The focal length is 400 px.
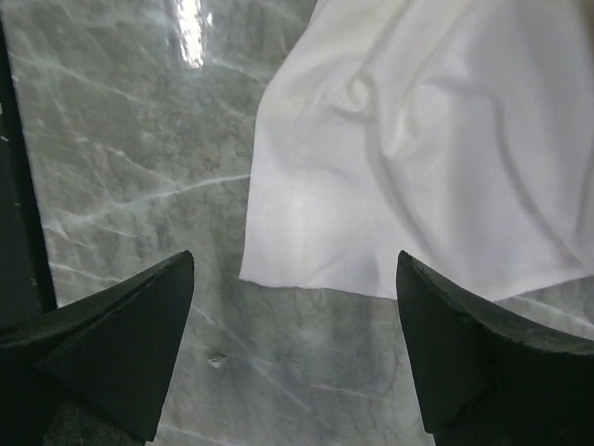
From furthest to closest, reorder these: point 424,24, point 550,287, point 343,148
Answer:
point 550,287 > point 343,148 > point 424,24

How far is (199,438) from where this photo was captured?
213mm

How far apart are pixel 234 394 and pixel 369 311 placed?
0.081m

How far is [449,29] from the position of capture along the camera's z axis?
139 millimetres

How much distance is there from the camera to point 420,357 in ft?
0.378

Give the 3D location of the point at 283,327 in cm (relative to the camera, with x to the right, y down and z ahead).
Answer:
(-0.7, 5.1, 19.6)

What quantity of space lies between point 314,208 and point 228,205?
39 mm

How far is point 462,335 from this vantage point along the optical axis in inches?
3.30

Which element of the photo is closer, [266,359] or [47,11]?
[47,11]

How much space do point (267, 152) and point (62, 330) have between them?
0.363 ft

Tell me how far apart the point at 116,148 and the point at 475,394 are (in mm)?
162

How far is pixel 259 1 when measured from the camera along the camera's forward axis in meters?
0.157

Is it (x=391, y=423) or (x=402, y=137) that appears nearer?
(x=402, y=137)

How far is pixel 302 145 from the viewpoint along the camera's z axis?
169 millimetres

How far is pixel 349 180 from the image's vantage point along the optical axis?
0.176 meters

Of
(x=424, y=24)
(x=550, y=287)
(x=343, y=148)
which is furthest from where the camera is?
(x=550, y=287)

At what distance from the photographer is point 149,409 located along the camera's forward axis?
0.111 m

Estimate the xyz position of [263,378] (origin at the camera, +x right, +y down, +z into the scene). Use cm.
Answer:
(-1.7, 7.9, 20.3)

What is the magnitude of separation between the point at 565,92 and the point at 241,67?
127mm

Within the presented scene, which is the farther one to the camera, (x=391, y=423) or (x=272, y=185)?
(x=391, y=423)

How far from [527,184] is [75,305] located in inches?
6.93

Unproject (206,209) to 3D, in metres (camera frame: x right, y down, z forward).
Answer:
(-0.041, -0.006, 0.180)

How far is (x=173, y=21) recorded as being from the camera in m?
0.159
